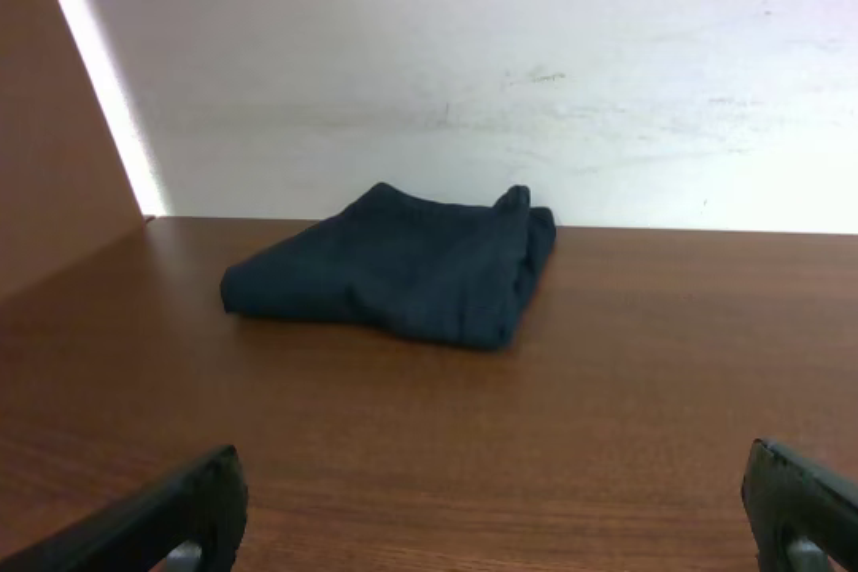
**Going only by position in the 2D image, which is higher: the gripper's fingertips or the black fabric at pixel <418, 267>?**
the black fabric at pixel <418, 267>

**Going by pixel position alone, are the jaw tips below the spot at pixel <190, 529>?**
no

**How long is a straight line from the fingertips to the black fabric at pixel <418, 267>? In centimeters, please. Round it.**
about 39 centimeters

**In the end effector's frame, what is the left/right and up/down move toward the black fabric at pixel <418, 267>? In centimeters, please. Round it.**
left 7 centimeters; down 12 centimeters

